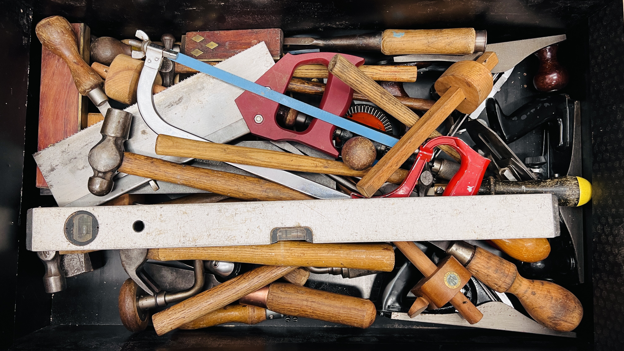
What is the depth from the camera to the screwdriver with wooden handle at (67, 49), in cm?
53.3
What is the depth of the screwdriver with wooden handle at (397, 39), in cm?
53.2
